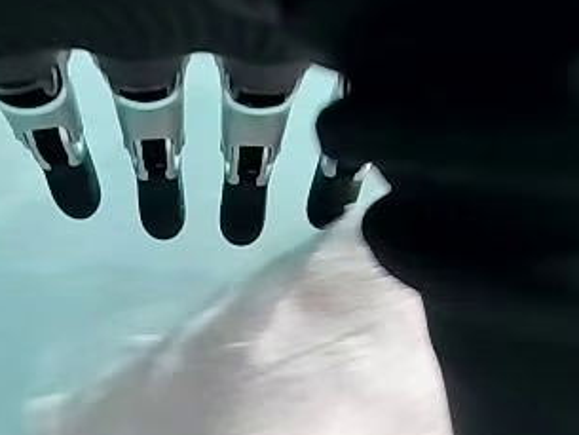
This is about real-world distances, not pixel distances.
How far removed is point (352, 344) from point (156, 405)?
0.225 feet

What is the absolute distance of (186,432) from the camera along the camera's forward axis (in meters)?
0.186

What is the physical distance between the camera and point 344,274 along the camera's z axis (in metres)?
0.192

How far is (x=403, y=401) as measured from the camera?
0.590ft

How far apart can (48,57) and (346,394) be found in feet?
0.437

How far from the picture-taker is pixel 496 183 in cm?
5.9

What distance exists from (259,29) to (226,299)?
132 millimetres

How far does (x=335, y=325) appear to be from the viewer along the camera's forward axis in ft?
0.619

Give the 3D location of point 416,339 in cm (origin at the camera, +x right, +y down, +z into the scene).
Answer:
(3.9, 3.8, 18.4)

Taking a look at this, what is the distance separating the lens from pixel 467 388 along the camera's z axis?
0.074 meters

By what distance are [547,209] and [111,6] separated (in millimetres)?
52

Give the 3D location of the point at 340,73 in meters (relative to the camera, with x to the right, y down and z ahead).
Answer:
(0.005, -0.015, 0.068)

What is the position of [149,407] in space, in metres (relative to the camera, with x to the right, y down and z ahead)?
(-0.047, 0.064, 0.189)

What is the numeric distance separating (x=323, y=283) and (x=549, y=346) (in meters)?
0.129

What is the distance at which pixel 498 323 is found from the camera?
6.6 centimetres

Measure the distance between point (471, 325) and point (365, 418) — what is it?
122 millimetres

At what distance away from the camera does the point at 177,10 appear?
71mm

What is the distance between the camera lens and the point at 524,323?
64mm
